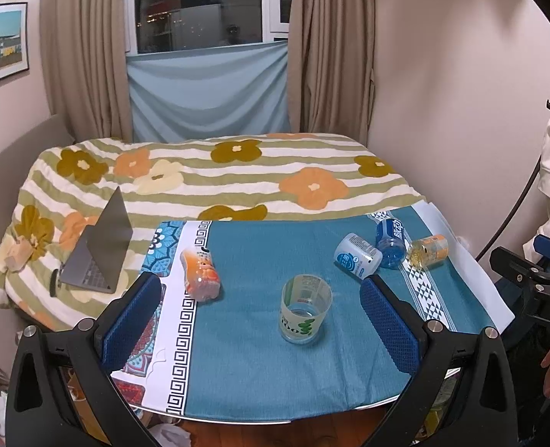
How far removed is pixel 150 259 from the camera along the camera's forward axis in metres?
0.44

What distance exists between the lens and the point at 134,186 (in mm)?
967

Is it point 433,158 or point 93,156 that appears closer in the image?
point 433,158

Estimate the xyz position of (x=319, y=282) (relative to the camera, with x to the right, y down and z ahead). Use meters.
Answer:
(0.060, 0.080, 0.309)

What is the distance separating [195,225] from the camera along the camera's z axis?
1.732ft

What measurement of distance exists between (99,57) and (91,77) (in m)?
0.15

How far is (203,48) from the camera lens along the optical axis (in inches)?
46.02

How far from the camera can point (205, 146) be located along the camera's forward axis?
3.951 feet

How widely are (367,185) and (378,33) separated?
1.06 metres

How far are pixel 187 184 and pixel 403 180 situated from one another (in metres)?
0.98

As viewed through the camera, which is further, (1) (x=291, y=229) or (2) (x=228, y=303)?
(1) (x=291, y=229)

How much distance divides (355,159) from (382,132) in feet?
1.26

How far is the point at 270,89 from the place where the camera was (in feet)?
4.70

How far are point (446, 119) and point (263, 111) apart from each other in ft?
3.90

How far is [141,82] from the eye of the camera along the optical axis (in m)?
1.18

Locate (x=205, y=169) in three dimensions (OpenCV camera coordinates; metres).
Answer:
(-0.327, -0.254, 1.057)

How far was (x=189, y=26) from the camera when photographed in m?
1.07

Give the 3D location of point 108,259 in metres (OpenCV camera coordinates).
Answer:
(-0.485, 0.114, 0.565)

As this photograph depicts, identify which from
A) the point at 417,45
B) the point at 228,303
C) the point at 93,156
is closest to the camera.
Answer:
the point at 228,303

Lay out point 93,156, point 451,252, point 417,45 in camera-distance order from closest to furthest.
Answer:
point 451,252
point 417,45
point 93,156

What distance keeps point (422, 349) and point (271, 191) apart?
91.1 cm

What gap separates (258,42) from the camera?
4.051 feet

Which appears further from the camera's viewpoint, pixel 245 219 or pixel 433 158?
pixel 433 158
